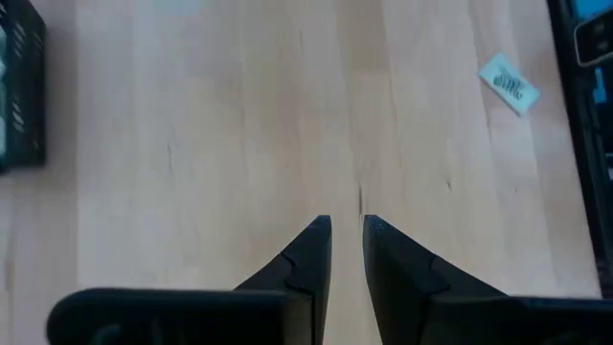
I'd like the real length of the loose packet, please. Measure in centimeters. Leave out the unit.
Answer:
6.4
Find the distance between the loose packet and the camera. Measure in centimeters. Leave out the unit.
Answer:
31.1
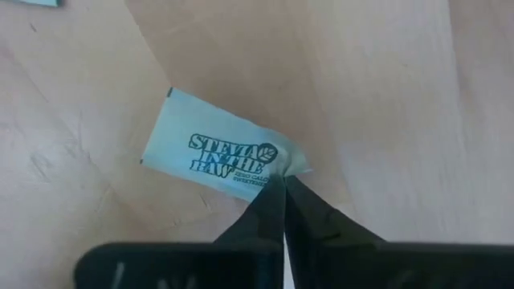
I'd like the real length of the Stevia packet, please. Measure in centimeters. Leave out the unit.
Answer:
5.2
Find the distance between the Stevia packet and the camera. Measure in centimeters. Leave out the unit.
Answer:
10.2
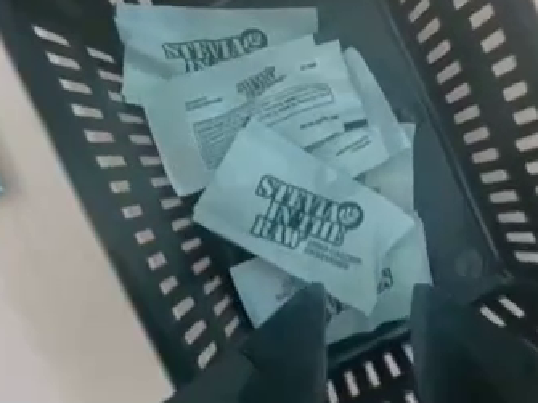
I'd like the real length of the top packet, please. Measure in centimeters. Leave out the unit.
Answer:
6.1
Find the distance between the black tray and the camera. Measure in centimeters. Leave out the unit.
Answer:
14.3
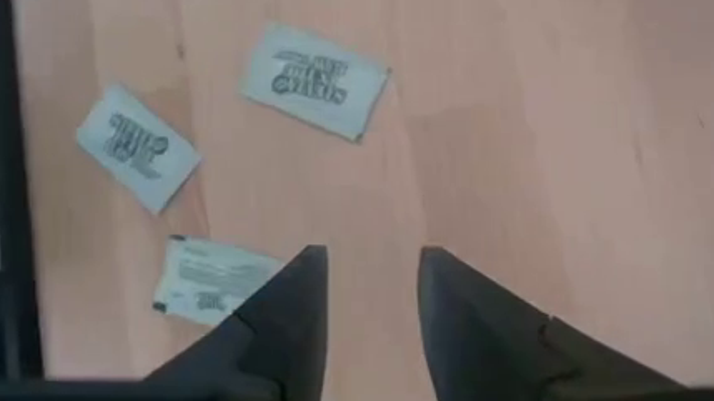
I'd like the real length of one of the packets, please. Measure in centimeters. Leave out the unit.
Answer:
6.1
Find the distance between the packets and the camera. Measure in centimeters. Leave out the unit.
Answer:
23.7
